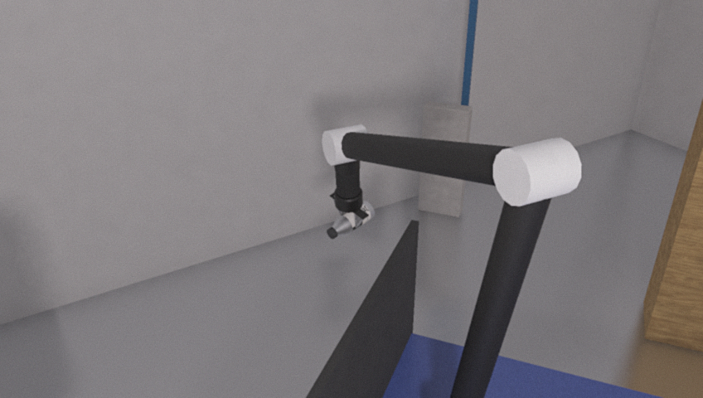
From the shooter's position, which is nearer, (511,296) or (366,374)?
(511,296)

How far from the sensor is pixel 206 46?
8.973 ft

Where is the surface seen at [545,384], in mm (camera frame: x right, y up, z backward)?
(497, -473, -1544)

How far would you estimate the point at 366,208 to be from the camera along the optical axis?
1.622 meters

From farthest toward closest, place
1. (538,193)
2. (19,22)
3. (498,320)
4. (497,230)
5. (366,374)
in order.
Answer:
(19,22) → (366,374) → (498,320) → (497,230) → (538,193)

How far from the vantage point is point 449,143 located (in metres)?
1.050

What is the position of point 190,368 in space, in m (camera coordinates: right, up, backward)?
(-0.678, -0.713, -2.540)

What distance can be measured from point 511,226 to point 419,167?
0.826 ft

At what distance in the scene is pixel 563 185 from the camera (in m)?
0.857

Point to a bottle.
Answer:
[349, 222]

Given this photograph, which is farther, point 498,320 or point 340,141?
point 340,141

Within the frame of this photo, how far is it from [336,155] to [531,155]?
0.633 metres

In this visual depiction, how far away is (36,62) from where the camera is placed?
240.9cm

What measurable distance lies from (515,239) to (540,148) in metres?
0.151

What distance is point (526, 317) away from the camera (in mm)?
2804

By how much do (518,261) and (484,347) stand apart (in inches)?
8.39

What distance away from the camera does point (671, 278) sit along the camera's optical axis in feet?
8.194

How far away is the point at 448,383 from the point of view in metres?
1.548
